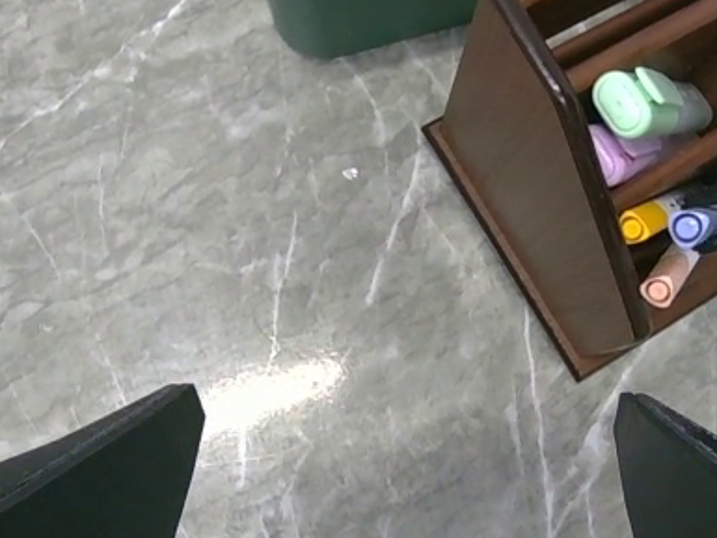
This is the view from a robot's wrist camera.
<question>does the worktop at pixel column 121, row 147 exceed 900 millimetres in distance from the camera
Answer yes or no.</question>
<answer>no</answer>
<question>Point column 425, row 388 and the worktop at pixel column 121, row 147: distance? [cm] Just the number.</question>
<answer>18.9</answer>
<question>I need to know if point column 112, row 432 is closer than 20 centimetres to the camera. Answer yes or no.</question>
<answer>yes</answer>
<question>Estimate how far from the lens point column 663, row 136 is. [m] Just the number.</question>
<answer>0.266</answer>
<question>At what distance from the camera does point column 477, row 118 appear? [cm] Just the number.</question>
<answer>30.4</answer>
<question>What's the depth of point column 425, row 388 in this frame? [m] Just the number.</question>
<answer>0.350</answer>
